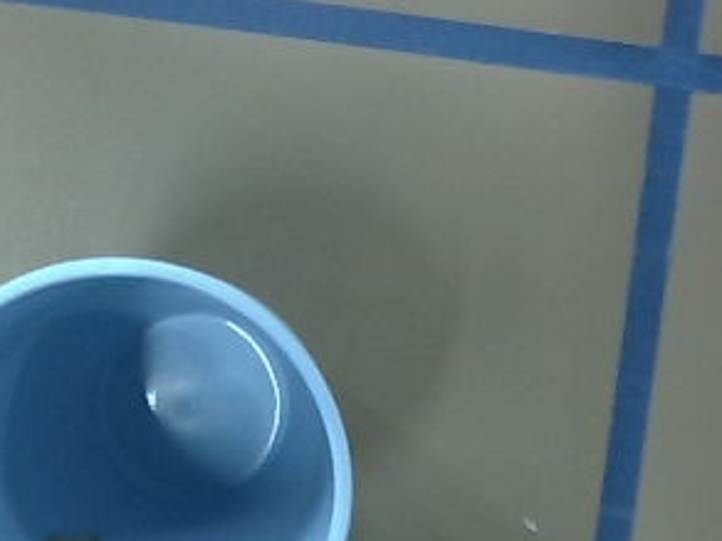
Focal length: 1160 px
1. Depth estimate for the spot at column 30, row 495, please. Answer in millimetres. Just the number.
244
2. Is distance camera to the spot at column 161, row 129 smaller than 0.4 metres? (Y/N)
Y.
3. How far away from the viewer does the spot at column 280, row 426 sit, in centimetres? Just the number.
29.3
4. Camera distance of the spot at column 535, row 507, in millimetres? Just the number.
297
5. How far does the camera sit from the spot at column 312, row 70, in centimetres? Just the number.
29.1
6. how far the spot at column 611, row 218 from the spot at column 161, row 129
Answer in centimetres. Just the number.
11.6
